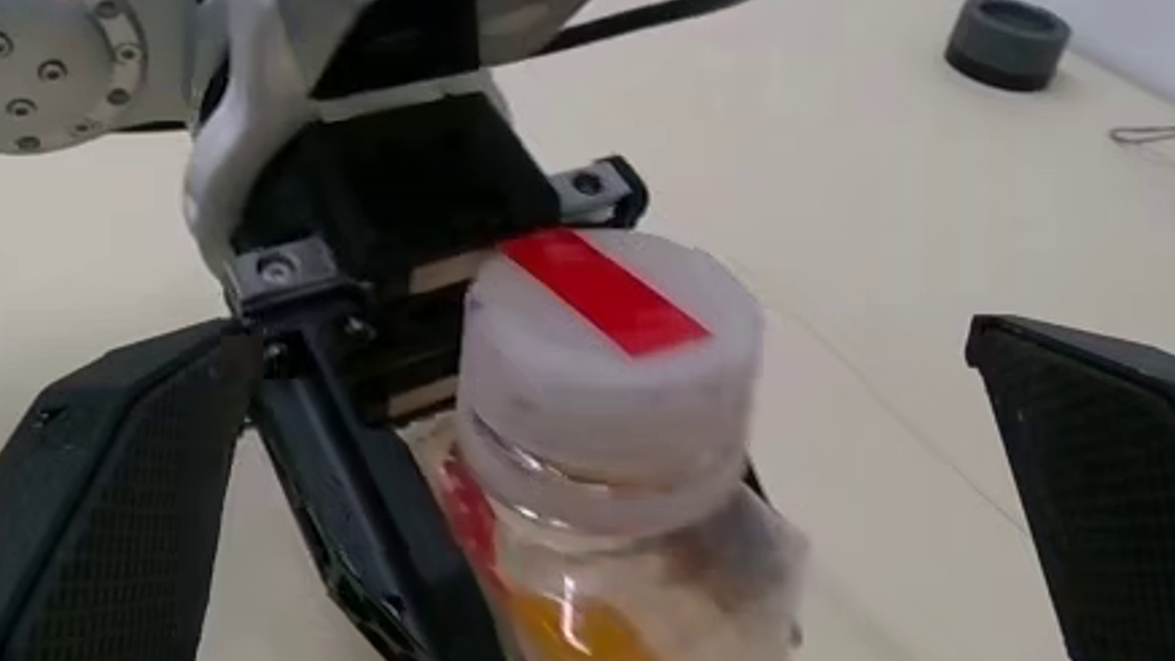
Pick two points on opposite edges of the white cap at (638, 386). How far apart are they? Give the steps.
True size ≈ 3.9 cm
Edges: (462, 363), (750, 401)
Apparent size = sqrt((750 - 462)^2 + (401 - 363)^2) = 290 px
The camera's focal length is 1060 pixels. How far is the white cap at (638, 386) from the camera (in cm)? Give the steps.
Distance from the camera = focal length * true size / apparent size = 1060 * 3.9 / 290 = 14.3 cm
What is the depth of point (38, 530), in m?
0.064
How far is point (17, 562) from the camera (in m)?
0.062
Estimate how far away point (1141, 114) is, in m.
0.641
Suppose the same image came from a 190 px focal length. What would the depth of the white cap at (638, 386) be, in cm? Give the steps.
Distance from the camera = focal length * true size / apparent size = 190 * 3.9 / 290 = 2.6 cm
